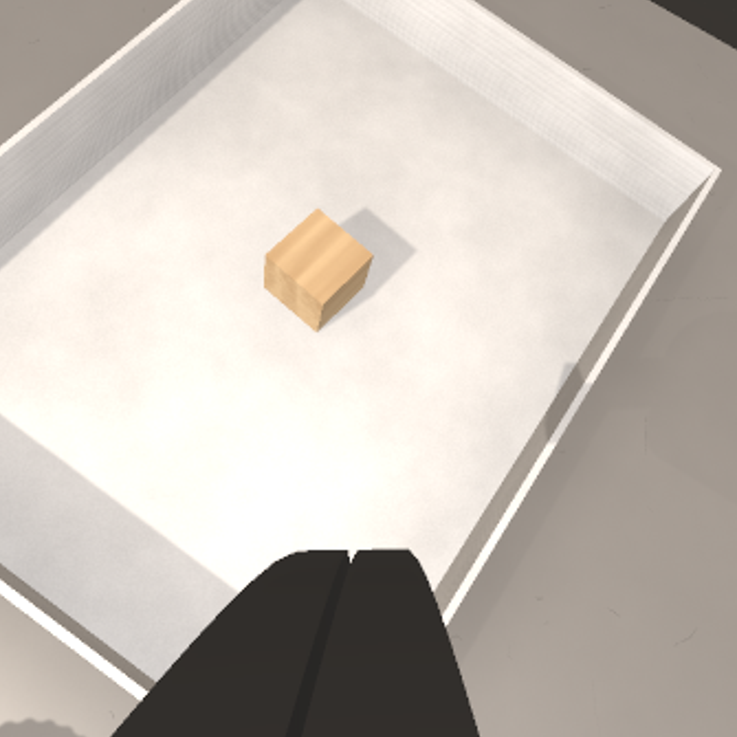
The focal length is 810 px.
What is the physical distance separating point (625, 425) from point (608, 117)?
0.12 meters

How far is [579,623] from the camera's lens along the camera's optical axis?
0.28 m

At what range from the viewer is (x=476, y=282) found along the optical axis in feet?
1.04

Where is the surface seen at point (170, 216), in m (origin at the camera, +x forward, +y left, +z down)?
(0.307, 0.074, -0.057)

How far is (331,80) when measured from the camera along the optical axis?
0.34 meters

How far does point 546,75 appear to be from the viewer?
314 mm

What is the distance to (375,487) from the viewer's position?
0.933 feet

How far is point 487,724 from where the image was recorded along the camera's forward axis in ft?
0.88

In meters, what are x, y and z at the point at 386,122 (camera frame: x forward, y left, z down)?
(0.335, -0.007, -0.104)

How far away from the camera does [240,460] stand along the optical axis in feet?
0.92

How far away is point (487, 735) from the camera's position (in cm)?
26.6

